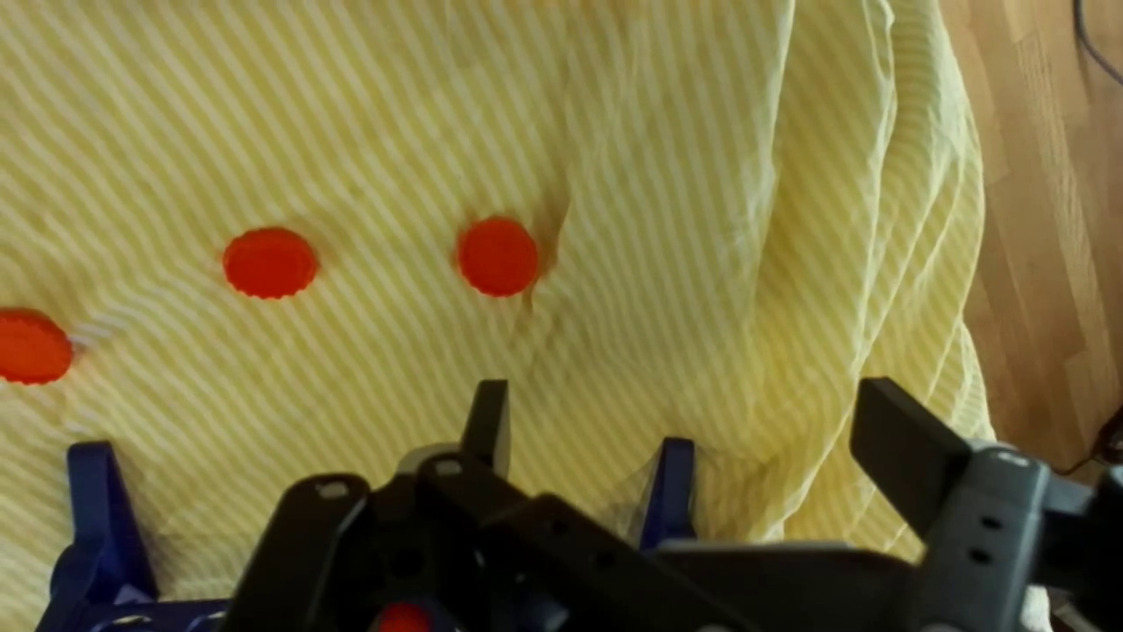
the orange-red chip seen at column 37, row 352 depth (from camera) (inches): 9.4
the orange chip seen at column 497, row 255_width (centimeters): 3.1
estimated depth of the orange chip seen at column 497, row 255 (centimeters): 24.9
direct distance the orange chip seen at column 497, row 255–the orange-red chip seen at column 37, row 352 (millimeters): 174
